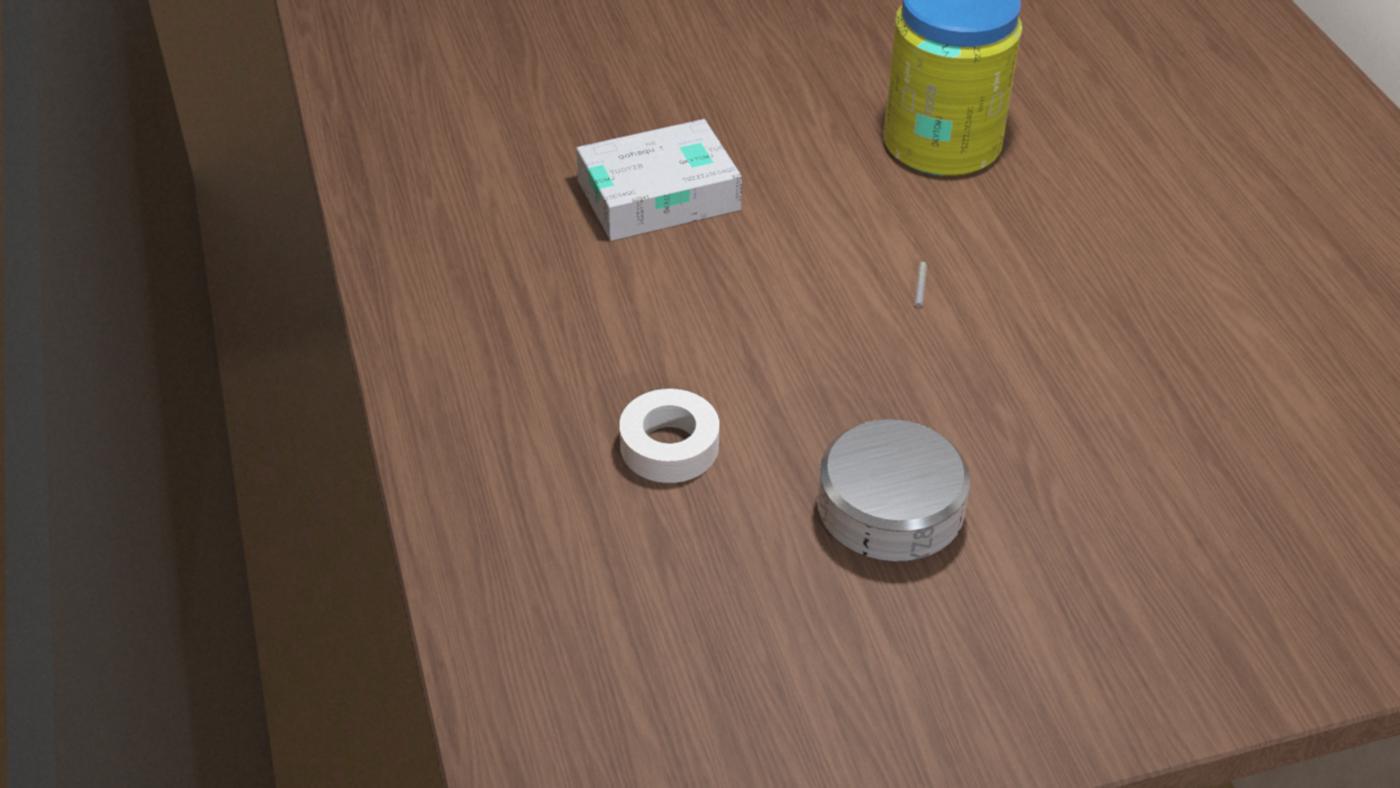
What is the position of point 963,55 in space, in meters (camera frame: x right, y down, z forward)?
(0.175, -0.225, 1.120)

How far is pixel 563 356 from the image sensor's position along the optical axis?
3.489ft

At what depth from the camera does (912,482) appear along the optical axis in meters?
0.944

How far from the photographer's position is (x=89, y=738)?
32.44 inches

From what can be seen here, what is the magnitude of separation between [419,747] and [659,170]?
3.188 ft

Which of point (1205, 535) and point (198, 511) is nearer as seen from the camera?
point (1205, 535)

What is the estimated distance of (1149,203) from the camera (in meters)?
1.178

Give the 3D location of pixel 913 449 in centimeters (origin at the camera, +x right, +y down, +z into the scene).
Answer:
(12.2, 3.2, 96.2)

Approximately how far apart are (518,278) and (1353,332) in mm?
544

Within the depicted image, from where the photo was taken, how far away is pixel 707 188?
114.3 centimetres

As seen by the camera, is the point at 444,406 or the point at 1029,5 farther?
the point at 1029,5

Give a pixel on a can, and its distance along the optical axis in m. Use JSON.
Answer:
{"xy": [893, 490], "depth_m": 0.939}

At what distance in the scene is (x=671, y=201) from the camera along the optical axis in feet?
3.736

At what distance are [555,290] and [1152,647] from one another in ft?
1.455

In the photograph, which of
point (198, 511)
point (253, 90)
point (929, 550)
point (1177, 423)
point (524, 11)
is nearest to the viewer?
point (929, 550)

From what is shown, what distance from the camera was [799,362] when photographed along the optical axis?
1.062m

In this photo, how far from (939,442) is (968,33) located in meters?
0.305

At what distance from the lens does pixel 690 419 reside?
100.8 centimetres
